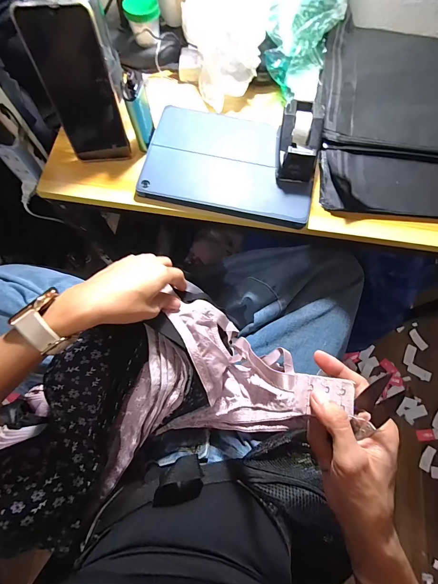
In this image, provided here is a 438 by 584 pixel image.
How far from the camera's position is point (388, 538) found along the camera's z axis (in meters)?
0.21

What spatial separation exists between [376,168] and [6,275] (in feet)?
1.83

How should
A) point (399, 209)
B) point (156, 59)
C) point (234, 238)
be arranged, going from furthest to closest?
point (234, 238)
point (156, 59)
point (399, 209)

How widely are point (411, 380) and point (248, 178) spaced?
97.8 centimetres

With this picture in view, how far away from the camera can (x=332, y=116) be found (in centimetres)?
41.8

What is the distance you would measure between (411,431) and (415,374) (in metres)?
0.19

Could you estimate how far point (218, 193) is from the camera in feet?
1.32

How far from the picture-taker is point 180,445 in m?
0.37

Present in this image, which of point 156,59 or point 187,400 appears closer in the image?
point 187,400

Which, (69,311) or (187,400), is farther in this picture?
(187,400)

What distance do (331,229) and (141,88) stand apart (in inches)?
12.12

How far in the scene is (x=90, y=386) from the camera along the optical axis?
0.30m

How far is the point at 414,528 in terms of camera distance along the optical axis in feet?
2.87

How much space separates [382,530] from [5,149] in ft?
1.94

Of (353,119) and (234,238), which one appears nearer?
(353,119)

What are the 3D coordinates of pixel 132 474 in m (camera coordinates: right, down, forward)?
(-0.107, 0.225, 0.351)

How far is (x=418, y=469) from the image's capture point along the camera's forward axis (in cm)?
91.7

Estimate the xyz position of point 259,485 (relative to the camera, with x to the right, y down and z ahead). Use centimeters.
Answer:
(4.8, 23.0, 33.7)

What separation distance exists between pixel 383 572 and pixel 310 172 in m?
0.41

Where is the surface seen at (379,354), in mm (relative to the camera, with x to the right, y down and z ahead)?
(577, 225, 1021)

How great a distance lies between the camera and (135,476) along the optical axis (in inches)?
13.67

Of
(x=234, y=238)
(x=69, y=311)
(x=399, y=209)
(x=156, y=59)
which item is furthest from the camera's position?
(x=234, y=238)

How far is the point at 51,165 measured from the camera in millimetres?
413
